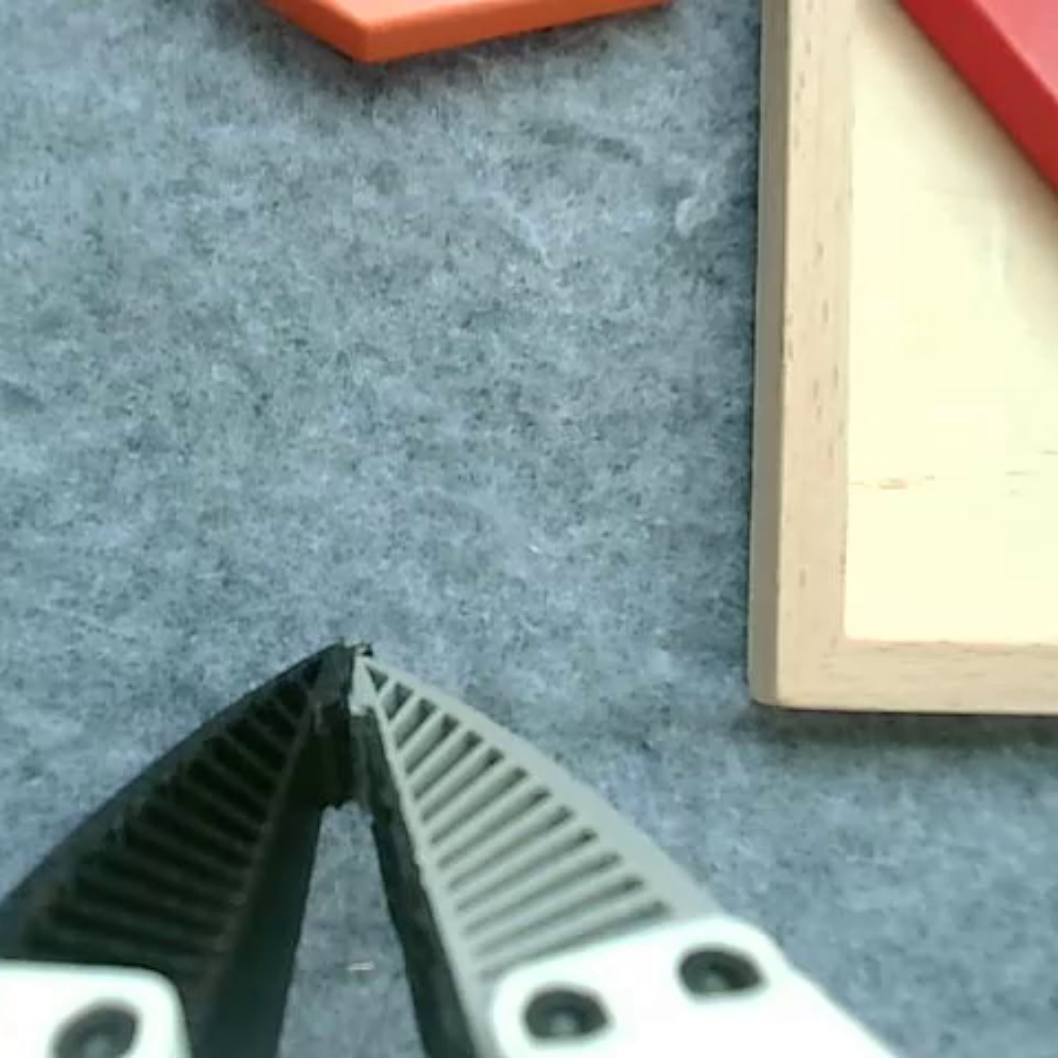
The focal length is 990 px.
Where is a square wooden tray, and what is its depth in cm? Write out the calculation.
Pixel: (931, 391)
Edges: (929, 711), (939, 58)
Span in the image = sqrt((939 - 929)^2 + (711 - 58)^2) = 653 px
Real span: about 9.0 cm
Depth = focal length * real span / span in the image = 990 * 9.0 / 653 = 13.6 cm
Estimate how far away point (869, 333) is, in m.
0.14
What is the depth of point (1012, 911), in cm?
13.7
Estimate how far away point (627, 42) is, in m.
0.14
